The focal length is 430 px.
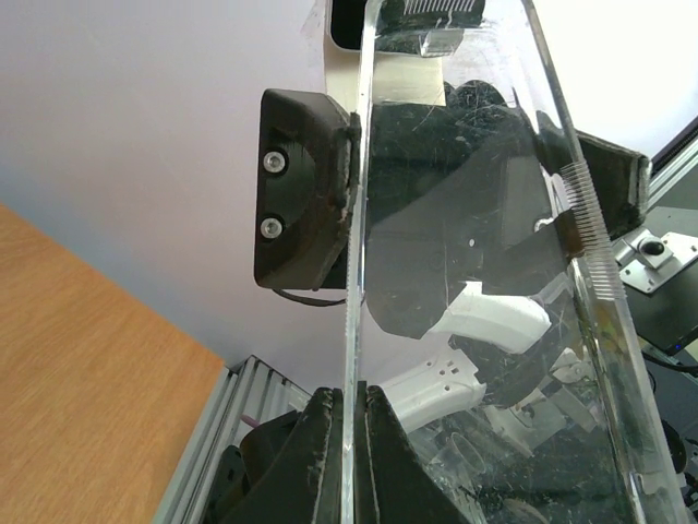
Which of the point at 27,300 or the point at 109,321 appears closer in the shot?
the point at 27,300

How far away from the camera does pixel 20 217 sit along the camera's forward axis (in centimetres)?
60.9

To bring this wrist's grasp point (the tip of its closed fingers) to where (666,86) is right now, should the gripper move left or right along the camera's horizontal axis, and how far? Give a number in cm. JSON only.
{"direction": "right", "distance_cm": 48.3}

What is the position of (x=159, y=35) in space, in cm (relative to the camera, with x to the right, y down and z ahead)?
(-25.5, -30.6, 58.0)

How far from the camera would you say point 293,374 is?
76.6cm

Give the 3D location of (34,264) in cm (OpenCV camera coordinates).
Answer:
(-41.3, 0.8, 56.1)

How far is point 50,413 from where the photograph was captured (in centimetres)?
42.7

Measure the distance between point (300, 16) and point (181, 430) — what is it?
1.836 feet

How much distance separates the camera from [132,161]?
630 mm

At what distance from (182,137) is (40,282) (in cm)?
27.0

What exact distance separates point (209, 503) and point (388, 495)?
1.659 feet

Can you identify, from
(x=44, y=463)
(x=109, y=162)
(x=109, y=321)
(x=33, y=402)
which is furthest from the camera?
(x=109, y=162)

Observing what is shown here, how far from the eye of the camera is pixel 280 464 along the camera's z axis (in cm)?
6.0

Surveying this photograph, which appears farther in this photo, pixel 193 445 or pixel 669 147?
pixel 669 147

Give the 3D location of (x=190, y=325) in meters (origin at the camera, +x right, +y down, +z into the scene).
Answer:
(-0.259, 0.112, 0.711)

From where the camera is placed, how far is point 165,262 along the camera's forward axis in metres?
0.68

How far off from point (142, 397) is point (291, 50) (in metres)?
0.49

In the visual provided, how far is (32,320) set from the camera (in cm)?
49.3

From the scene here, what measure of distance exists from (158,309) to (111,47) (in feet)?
1.29

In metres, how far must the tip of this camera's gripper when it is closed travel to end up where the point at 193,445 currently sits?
0.50

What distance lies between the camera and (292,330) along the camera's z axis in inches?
28.83

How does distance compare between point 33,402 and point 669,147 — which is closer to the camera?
point 33,402

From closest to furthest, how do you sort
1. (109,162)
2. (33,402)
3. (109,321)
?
(33,402)
(109,321)
(109,162)

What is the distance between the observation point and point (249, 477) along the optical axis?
41.7 centimetres

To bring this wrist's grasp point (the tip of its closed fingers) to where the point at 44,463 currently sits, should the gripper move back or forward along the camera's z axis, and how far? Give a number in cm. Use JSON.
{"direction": "forward", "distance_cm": 29.3}

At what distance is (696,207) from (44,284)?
968mm

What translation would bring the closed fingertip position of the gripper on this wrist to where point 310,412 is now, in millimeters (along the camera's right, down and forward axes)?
(-7, -6, -18)
